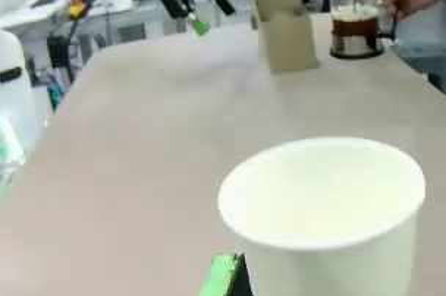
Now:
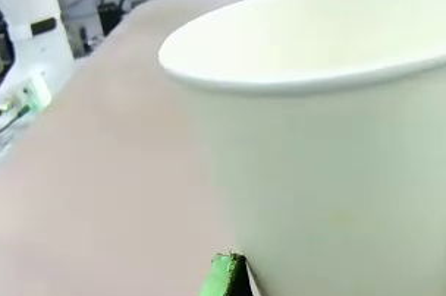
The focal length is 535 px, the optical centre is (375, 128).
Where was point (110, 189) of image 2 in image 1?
[103, 245]
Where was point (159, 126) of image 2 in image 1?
[135, 187]
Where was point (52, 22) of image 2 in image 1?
[18, 71]
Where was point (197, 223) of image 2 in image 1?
[182, 275]
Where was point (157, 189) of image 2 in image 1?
[144, 246]
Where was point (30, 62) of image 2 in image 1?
out of view
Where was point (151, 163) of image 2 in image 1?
[135, 222]
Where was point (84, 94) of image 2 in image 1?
[60, 150]
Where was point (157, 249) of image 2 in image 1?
out of view
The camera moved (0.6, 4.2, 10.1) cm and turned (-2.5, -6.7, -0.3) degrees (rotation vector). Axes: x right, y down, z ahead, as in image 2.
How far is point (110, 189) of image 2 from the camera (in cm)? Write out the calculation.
Same point in image 1: (103, 245)
Lens distortion: too large to triangulate
Depth ≈ 38.7 cm
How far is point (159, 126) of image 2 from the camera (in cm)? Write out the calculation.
Same point in image 1: (135, 187)
Lens distortion: too large to triangulate
Depth ≈ 48.4 cm
